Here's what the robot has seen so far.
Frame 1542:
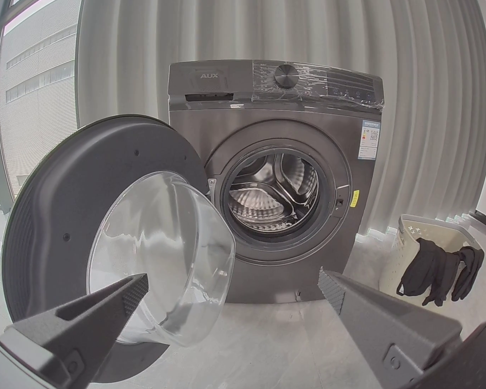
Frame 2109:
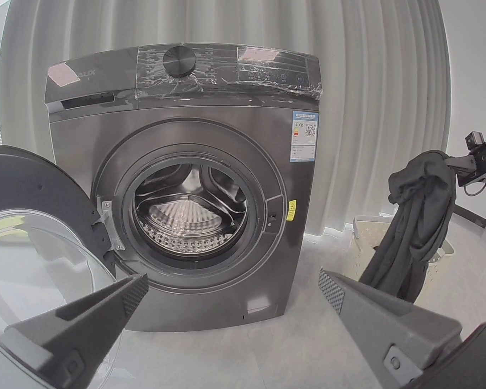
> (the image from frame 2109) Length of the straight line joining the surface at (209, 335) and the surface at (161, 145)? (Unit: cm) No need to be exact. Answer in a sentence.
They're about 65 cm apart.
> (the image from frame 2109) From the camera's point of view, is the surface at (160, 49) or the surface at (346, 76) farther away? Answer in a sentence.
The more distant is the surface at (346, 76).
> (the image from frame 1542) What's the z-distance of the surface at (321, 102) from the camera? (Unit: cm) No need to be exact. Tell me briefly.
41 cm from the camera.
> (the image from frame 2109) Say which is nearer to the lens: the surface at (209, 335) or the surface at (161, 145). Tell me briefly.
The surface at (161, 145), it seems.
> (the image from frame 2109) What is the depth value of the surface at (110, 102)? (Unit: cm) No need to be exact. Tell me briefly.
Depth: 27 cm.
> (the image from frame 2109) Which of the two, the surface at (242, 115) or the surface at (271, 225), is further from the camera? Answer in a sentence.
The surface at (271, 225) sits farther back.
